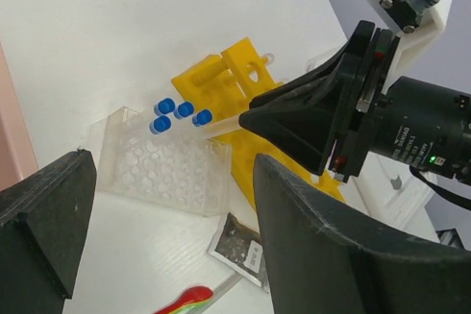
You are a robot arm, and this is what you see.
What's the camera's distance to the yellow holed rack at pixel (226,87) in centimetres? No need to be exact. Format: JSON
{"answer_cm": 50}
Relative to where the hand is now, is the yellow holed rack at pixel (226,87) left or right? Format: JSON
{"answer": "right"}
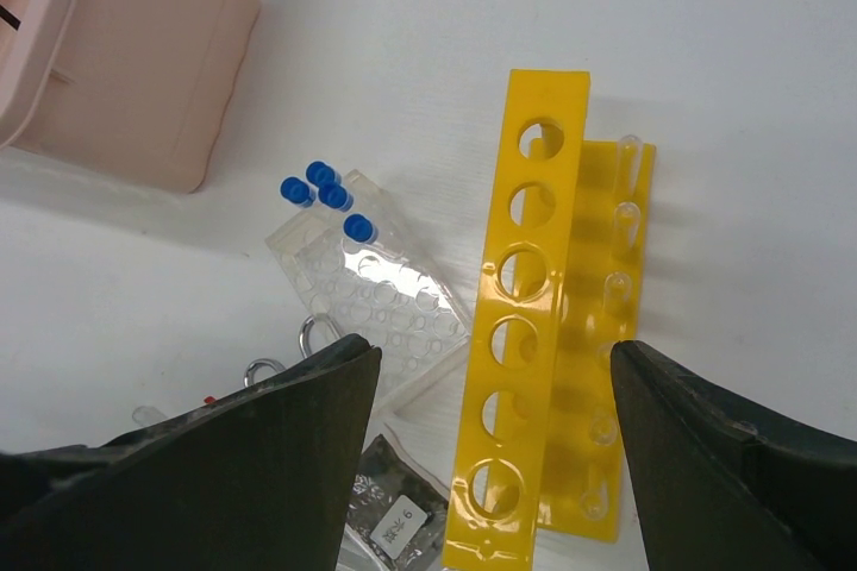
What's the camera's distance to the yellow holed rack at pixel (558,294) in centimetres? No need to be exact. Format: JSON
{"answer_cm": 23}
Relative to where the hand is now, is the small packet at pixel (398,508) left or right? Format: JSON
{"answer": "left"}
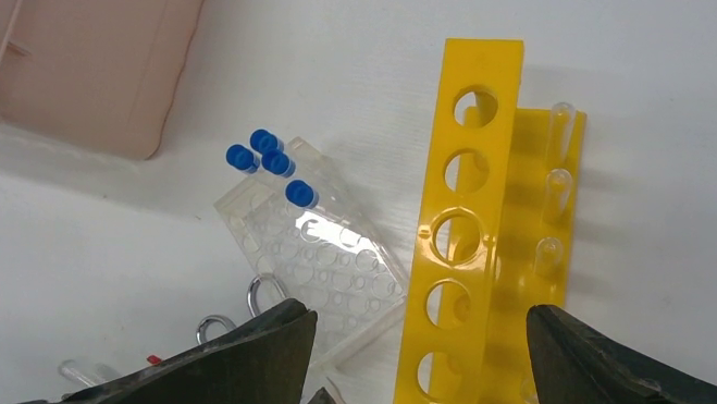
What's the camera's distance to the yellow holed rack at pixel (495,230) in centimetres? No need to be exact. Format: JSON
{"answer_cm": 21}
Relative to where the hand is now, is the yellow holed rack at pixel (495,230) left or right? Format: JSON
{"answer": "right"}
